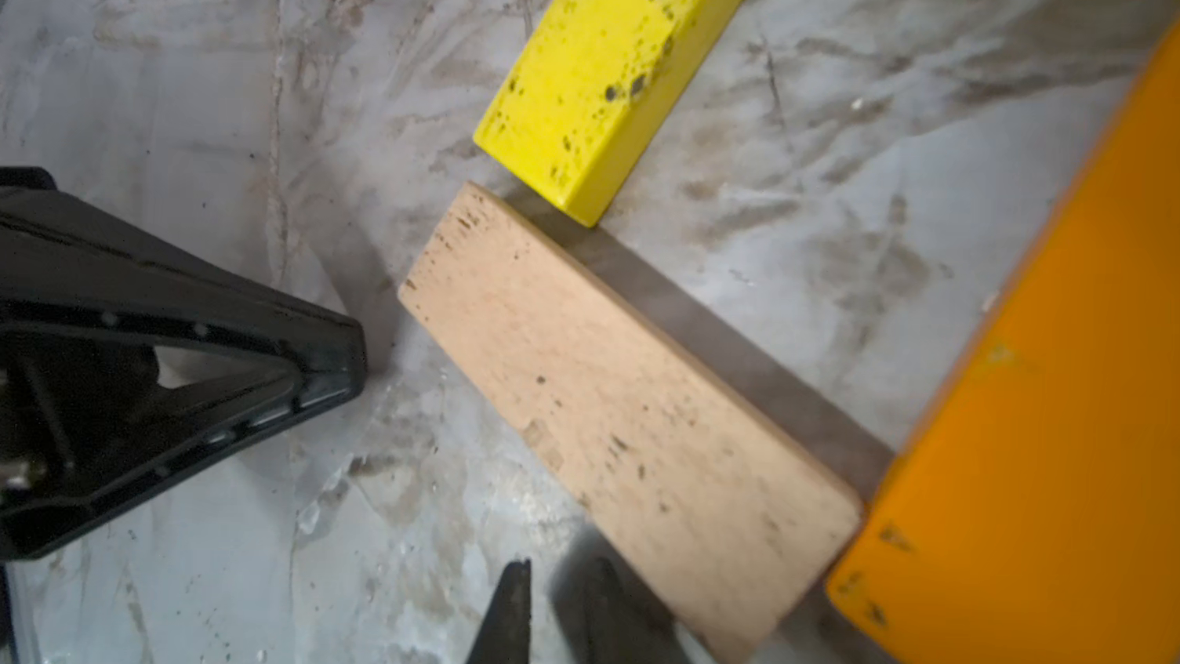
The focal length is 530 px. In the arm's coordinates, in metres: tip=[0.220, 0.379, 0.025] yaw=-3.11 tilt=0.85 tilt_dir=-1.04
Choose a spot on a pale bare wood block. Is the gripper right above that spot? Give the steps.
Pale bare wood block: pixel (707, 496)
Where the gripper would land: (576, 583)
Offset right in the picture ≈ 0.029 m
Offset up in the picture ≈ 0.017 m
Picture right, in the arm's axes = (cos(yaw), sin(yaw)) = (cos(-3.11), sin(-3.11)) = (-1.000, -0.032)
Picture up, in the arm's axes = (-sin(yaw), cos(yaw)) = (0.032, -1.000)
Move = offset right * picture right + offset up * picture up = 0.029 * (-1.000, -0.032) + 0.017 * (0.032, -1.000) = (-0.028, -0.018) m
Target = tip + move = (0.220, 0.379) + (-0.028, -0.018) = (0.192, 0.361) m
Length of the move = sqrt((-0.028)^2 + (-0.018)^2) = 0.033 m
Lined up (within 0.02 m)? 0.033 >= 0.02, so no
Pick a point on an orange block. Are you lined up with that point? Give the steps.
Orange block: pixel (1115, 451)
Where the gripper would land: (576, 583)
Offset right in the picture ≈ 0.075 m
Offset up in the picture ≈ 0.024 m
Picture right, in the arm's axes = (cos(yaw), sin(yaw)) = (cos(-3.11), sin(-3.11)) = (-1.000, -0.032)
Picture up, in the arm's axes = (-sin(yaw), cos(yaw)) = (0.032, -1.000)
Move = offset right * picture right + offset up * picture up = 0.075 * (-1.000, -0.032) + 0.024 * (0.032, -1.000) = (-0.074, -0.026) m
Target = tip + move = (0.220, 0.379) + (-0.074, -0.026) = (0.146, 0.353) m
Length of the move = sqrt((-0.074)^2 + (-0.026)^2) = 0.078 m
Lined up (within 0.02 m)? 0.078 >= 0.02, so no
